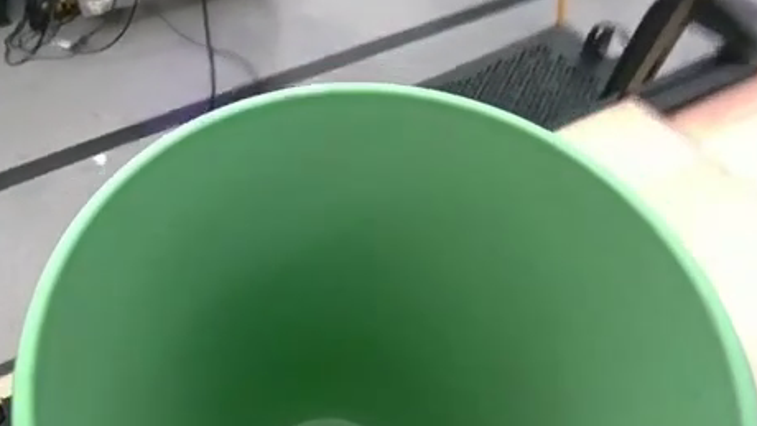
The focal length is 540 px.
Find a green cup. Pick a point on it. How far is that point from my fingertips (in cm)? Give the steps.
Where the fingertips would meet: at (351, 361), depth ≈ 11.0 cm
Green cup: at (384, 263), depth ≈ 11.1 cm
Ahead = object depth - fingertip depth = 11.1 - 11.0 = 0.1 cm
Right of the fingertips ≈ 0.7 cm
Down from the fingertips ≈ -2.0 cm
Total distance = √(ahead² + right² + down²) = √(0.1² + 0.7² + (-2.0)²) = 2.1 cm
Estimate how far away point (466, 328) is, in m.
0.110
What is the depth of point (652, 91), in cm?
32.0
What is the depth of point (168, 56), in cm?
166.4
